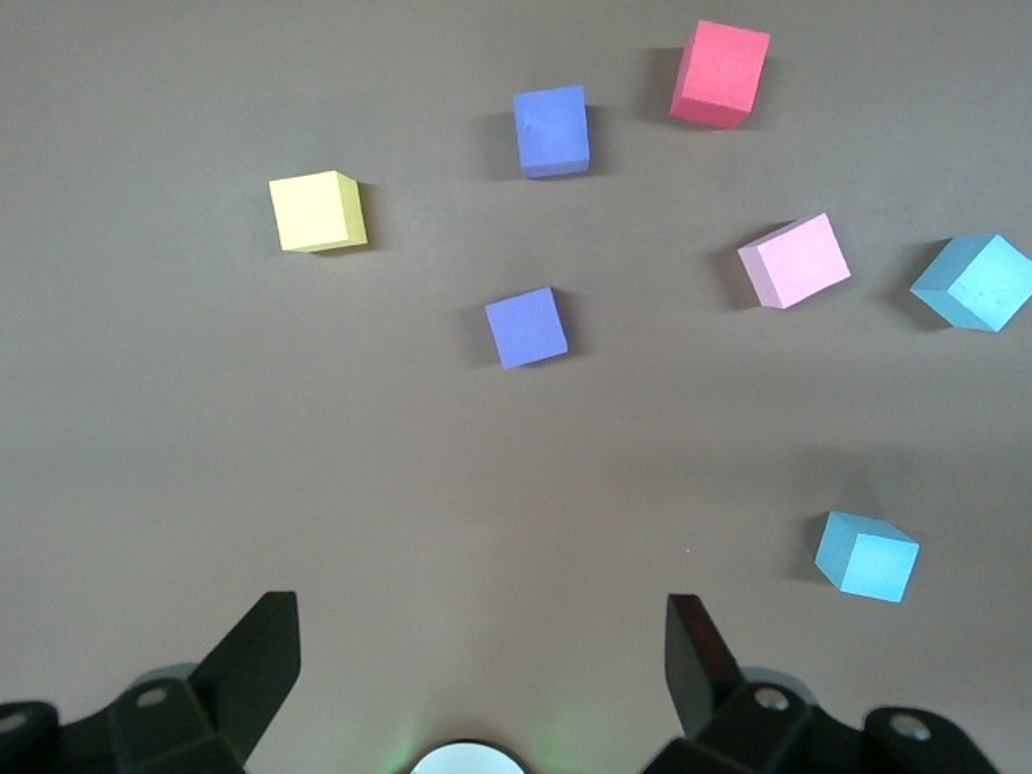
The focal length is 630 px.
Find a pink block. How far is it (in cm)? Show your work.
Position in the image: (721, 63)
Endpoints: (680, 65), (757, 84)
Span in pixels = √((757 − 680)² + (84 − 65)²) = 79 px
Physical span ≈ 6.5 cm
Distance from the camera = focal length × physical span ÷ span in pixels = 630 × 6.5 ÷ 79 = 51.8 cm
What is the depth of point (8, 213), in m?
0.62
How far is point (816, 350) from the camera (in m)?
0.61
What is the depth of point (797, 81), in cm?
56.7
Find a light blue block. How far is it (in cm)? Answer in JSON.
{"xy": [865, 555], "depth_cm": 57.8}
